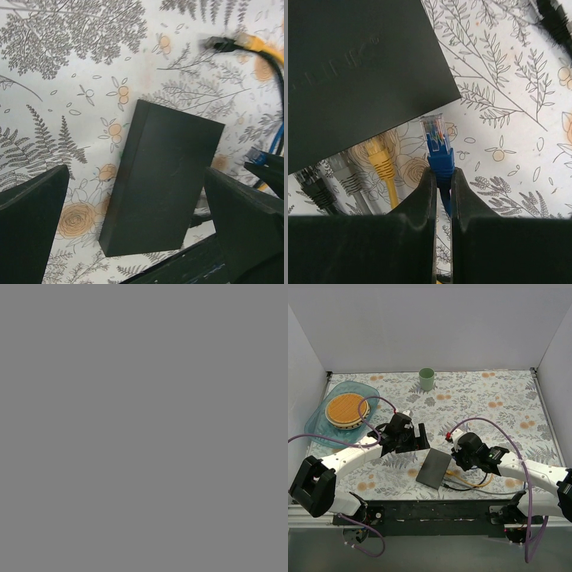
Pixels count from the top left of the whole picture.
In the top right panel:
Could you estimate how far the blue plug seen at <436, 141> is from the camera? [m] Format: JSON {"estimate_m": 0.122}
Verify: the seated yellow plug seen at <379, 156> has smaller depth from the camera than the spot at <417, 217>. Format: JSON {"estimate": false}
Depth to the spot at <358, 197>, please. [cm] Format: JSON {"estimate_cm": 18.4}
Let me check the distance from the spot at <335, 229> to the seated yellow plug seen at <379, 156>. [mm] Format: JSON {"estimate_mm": 141}
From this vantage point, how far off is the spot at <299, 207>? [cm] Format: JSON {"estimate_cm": 20.6}
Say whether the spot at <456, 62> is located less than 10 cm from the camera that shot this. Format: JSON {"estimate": false}
